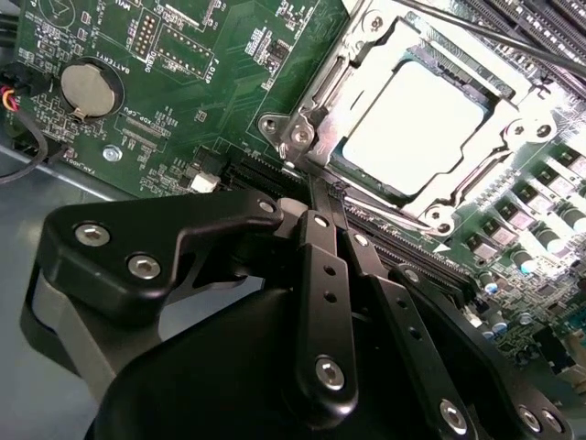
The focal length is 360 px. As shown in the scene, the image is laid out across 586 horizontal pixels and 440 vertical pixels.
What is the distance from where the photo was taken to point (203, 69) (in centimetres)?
13.6

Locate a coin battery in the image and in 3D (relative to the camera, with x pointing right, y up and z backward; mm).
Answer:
(85, 90), at (-78, 48, -136)

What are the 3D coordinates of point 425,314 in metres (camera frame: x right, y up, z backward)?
(0.039, -0.028, -0.105)

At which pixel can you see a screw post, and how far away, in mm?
(301, 137), 144 mm

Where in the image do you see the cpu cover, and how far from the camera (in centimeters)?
[462,179], 15.1 centimeters

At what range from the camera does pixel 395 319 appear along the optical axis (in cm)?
8.5

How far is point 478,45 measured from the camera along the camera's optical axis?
12.6 cm

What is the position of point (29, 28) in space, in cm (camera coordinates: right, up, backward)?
(-9.5, 6.9, -13.0)

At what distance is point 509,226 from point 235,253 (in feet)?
0.43

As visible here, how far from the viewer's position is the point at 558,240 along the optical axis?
0.16 m

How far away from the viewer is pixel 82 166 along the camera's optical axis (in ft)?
0.52

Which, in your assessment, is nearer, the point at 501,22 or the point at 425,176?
the point at 501,22

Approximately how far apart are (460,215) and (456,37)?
7.8cm

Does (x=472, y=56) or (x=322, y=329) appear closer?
(x=322, y=329)

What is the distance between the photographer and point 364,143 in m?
0.14

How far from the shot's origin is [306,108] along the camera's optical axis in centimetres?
13.7

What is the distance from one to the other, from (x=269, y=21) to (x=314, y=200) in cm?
6.5

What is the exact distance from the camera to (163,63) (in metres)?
0.14

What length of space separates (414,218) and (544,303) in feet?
0.33

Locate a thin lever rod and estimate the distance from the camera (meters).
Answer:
(506, 39), 0.123 meters
